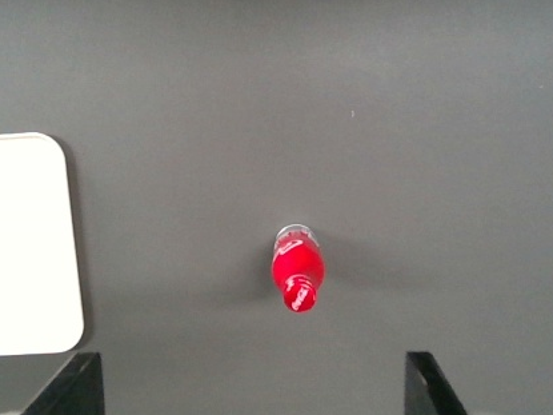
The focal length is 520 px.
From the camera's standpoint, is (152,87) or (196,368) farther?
(196,368)

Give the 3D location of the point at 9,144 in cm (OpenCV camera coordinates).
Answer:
(-31.1, -7.4, 59.6)

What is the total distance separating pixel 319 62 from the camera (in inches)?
22.60

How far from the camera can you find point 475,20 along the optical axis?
56.4 centimetres

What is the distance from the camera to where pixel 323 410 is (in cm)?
63.3

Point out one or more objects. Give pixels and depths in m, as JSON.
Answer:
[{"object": "bottle", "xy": [300, 275], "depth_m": 0.466}]

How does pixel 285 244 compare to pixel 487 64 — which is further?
pixel 487 64

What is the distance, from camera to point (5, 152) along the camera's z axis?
598 millimetres

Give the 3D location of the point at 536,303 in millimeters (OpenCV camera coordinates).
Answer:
(308, 113, 608)

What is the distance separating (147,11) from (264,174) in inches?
8.90

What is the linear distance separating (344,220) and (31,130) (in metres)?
0.379

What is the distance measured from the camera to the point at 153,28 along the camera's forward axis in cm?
57.1

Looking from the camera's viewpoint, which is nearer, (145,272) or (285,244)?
(285,244)

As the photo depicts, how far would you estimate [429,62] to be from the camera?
1.874 feet

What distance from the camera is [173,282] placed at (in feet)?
2.018

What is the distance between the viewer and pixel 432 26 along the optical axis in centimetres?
56.5

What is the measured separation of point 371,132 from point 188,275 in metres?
0.271

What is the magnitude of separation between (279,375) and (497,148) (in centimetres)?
37.1
